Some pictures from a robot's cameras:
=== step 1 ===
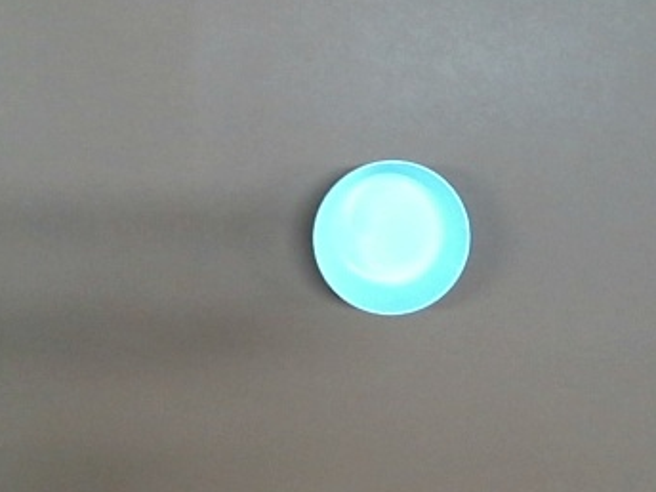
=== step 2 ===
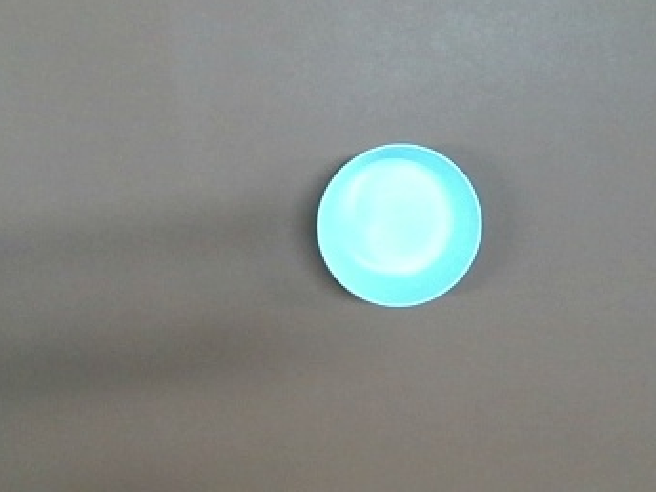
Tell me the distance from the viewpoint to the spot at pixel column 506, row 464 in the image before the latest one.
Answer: Approximately 63.9 centimeters.
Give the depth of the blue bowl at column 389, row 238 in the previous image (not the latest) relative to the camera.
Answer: Approximately 59.8 centimeters.
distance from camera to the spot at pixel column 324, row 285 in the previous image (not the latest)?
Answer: Approximately 61.4 centimeters.
